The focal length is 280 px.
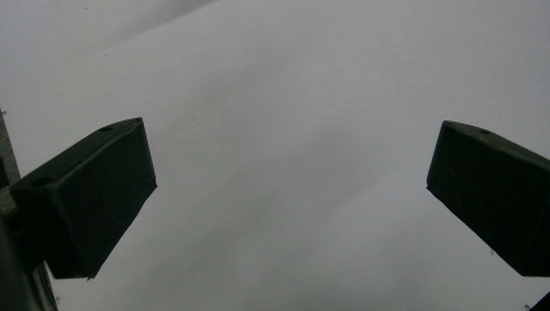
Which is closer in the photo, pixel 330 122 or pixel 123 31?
pixel 330 122

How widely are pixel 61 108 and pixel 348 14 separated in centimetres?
21.0

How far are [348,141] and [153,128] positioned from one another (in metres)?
0.120

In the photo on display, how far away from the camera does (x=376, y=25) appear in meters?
0.212

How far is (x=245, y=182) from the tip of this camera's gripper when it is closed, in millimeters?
62

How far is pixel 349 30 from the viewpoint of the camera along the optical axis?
209 mm

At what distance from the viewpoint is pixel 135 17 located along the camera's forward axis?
20.6 cm

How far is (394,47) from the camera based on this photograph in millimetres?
205

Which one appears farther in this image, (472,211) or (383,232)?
(383,232)

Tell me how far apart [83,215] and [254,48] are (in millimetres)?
168

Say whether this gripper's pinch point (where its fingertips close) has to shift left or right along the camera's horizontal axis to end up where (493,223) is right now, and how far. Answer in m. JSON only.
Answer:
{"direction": "right", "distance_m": 0.049}

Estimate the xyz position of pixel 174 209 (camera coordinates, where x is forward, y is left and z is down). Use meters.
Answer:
(0.155, 0.056, 0.030)

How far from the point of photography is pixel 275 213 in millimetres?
156

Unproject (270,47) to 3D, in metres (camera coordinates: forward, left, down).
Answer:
(0.201, 0.003, -0.077)

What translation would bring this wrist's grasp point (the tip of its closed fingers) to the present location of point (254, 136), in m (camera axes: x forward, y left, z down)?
(0.066, 0.017, -0.007)

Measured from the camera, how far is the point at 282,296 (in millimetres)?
141

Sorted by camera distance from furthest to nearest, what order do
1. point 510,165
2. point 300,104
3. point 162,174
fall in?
point 300,104 > point 162,174 > point 510,165

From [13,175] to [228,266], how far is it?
0.133 m

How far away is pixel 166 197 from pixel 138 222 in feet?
0.063

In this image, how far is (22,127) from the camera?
169mm

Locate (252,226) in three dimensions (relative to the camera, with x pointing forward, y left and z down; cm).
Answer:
(15.3, 1.2, 3.8)

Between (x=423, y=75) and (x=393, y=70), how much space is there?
0.021m

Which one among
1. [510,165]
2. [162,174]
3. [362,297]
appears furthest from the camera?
[162,174]

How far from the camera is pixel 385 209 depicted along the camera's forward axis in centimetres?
15.9

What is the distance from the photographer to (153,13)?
0.209 m

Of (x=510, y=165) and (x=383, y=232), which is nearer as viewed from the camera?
(x=510, y=165)

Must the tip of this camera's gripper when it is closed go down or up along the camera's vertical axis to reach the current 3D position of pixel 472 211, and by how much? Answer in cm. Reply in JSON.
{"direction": "down", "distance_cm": 2.0}
